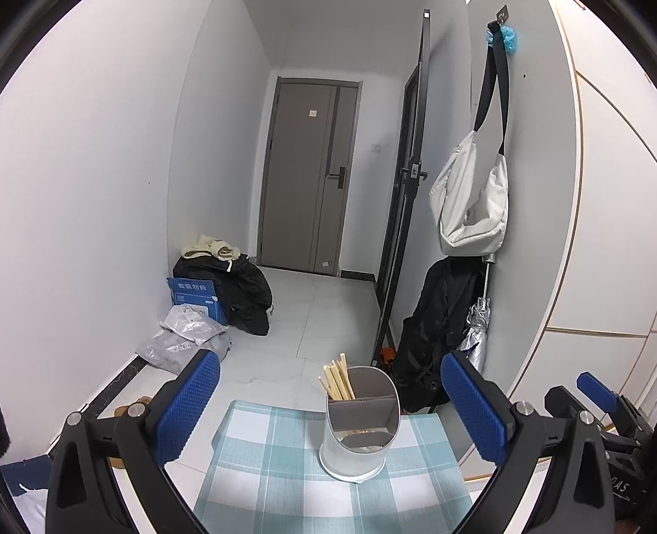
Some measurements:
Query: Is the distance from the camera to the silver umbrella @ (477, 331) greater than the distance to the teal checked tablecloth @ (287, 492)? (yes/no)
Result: Yes
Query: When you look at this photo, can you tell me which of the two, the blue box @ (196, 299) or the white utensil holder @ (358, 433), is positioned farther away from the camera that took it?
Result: The blue box
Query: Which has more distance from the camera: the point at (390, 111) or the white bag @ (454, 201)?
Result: The point at (390, 111)
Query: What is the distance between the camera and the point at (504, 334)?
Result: 47.7 cm
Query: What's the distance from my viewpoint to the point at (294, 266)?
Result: 273.1 cm
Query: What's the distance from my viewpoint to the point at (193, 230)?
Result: 145.5 cm
